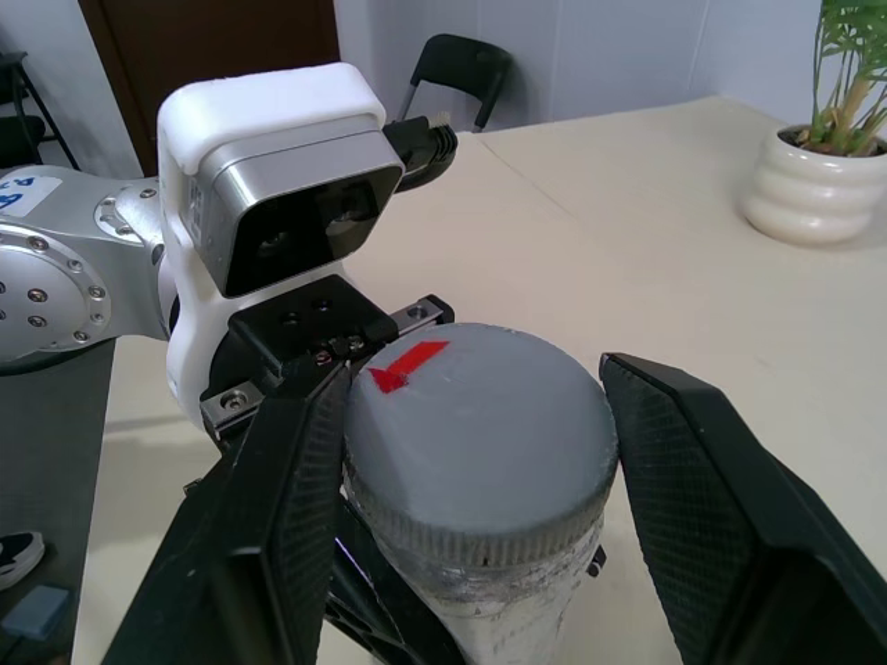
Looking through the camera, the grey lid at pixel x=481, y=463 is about 0.084 meters away.
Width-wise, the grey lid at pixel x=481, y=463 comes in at 0.044 meters.
